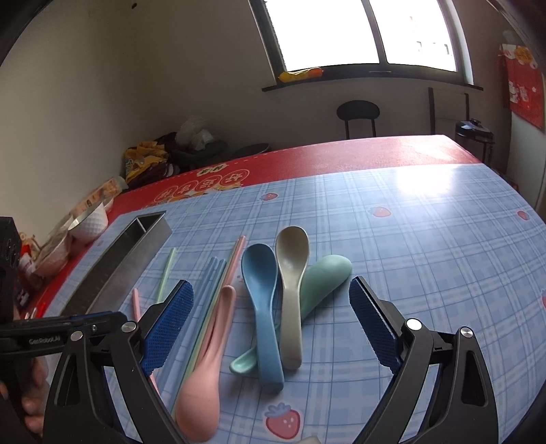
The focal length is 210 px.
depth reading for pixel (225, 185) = 0.450 m
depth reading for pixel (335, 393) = 0.106 m
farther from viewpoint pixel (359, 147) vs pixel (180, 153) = Pixel (180, 153)
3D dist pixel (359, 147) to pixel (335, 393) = 0.481 m
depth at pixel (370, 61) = 0.897 m
